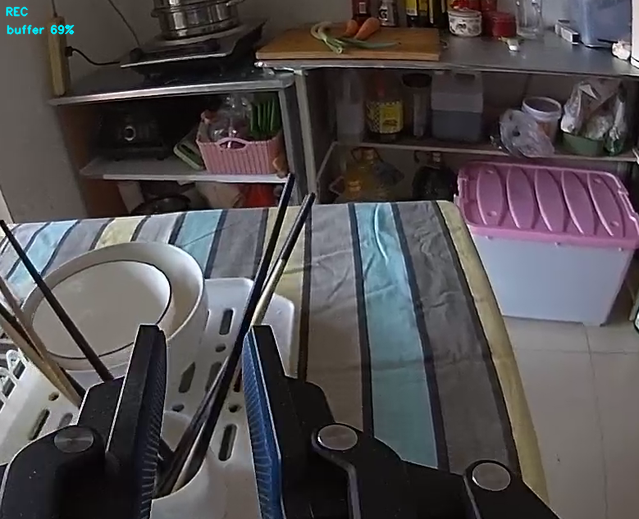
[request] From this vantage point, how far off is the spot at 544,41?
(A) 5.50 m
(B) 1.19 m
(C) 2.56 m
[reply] B
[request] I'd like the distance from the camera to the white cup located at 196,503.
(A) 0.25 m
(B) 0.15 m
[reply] A
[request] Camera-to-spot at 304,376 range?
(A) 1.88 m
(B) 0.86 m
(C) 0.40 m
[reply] C
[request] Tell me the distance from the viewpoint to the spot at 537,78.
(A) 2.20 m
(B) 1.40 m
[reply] B
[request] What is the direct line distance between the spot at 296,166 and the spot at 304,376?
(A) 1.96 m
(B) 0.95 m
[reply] B
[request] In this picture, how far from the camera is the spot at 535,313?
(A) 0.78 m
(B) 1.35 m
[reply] B
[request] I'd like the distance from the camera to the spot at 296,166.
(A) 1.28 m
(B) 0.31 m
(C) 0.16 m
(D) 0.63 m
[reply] A
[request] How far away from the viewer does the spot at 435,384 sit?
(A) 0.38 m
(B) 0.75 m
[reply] A
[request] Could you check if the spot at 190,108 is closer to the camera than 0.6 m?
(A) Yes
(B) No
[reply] B
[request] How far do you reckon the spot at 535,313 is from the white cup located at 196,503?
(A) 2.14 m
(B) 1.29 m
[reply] B
